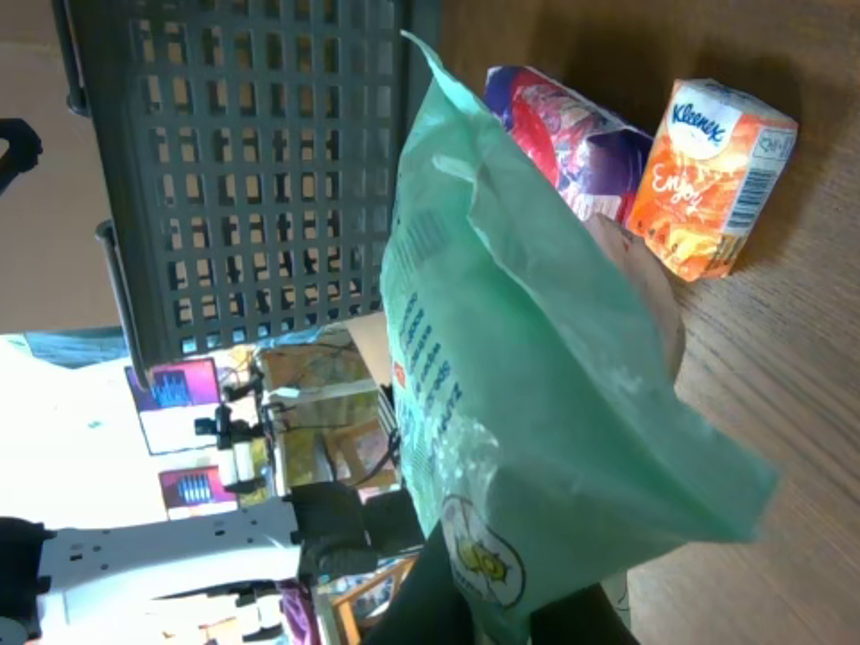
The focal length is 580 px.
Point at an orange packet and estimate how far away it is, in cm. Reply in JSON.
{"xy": [726, 137], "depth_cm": 23.1}
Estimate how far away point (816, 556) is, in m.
0.245
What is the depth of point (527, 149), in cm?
30.4
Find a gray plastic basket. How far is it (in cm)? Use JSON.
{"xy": [253, 95], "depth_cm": 46.6}
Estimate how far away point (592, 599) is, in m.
0.064
